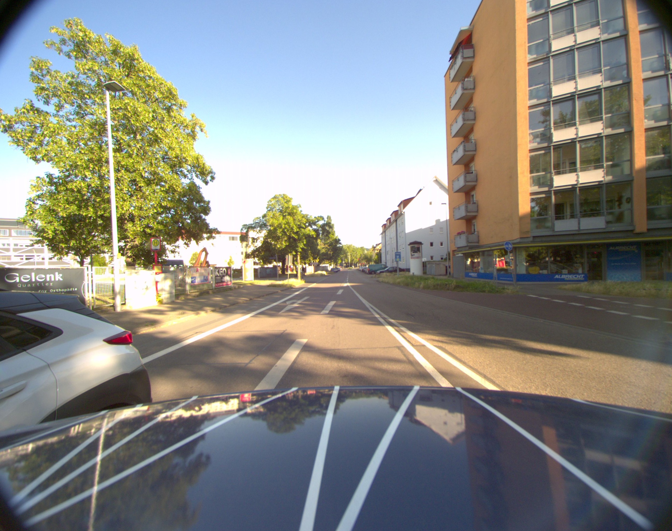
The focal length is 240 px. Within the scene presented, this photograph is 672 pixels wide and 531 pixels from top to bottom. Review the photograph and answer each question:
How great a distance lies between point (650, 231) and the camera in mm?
13104

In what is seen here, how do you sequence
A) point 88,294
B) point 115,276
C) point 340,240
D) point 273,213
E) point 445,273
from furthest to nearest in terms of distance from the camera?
point 340,240, point 445,273, point 273,213, point 115,276, point 88,294

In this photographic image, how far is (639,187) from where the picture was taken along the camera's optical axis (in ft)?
42.8

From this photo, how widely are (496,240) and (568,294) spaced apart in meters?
7.46

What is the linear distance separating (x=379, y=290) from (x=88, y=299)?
14498 mm

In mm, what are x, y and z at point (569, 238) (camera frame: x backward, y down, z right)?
(-14450, -1823, 14243)

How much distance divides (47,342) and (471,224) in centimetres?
2693

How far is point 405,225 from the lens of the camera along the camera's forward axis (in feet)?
155

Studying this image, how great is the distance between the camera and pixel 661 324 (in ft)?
21.5

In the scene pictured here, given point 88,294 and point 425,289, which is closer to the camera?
point 88,294

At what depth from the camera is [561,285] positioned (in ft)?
49.6

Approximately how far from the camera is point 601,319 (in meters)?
7.27

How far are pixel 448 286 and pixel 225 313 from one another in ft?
40.2

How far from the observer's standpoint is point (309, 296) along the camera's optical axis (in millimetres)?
14235

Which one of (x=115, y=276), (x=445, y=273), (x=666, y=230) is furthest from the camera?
(x=445, y=273)

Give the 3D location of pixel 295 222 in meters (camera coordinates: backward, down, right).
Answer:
(-23.60, -4.59, -4.22)

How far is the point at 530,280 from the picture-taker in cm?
1596

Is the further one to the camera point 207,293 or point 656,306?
point 207,293

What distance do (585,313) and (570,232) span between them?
9204 millimetres

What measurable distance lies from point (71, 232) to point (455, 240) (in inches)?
1106

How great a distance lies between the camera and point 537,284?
15.8 meters

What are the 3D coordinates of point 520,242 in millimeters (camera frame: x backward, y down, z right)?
(-15350, -1682, 11926)

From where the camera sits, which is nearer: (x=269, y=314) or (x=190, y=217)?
(x=269, y=314)
